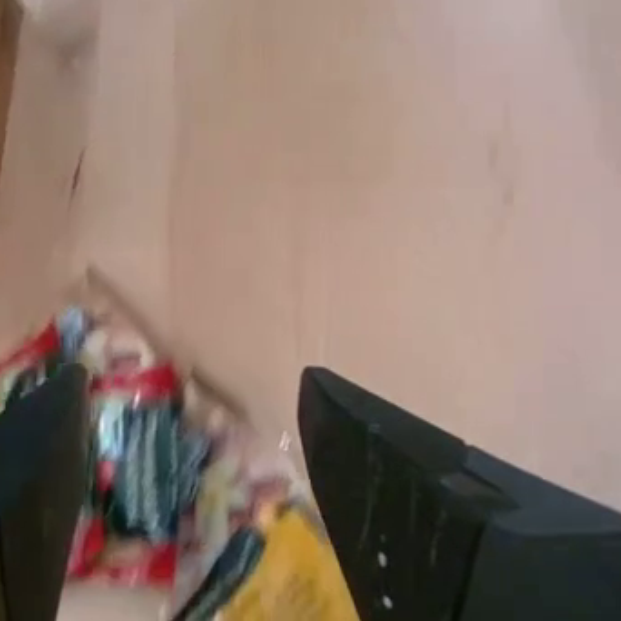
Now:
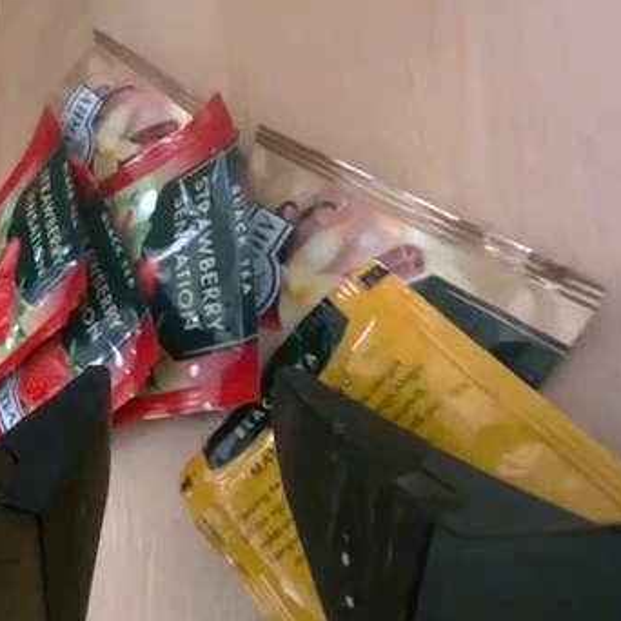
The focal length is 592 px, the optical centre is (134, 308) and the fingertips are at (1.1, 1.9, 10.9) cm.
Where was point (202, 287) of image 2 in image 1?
[144, 489]
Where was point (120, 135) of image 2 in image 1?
[99, 349]
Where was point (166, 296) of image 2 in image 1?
[117, 491]
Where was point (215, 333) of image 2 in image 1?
[149, 525]
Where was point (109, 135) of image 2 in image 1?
[91, 347]
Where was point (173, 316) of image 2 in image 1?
[121, 505]
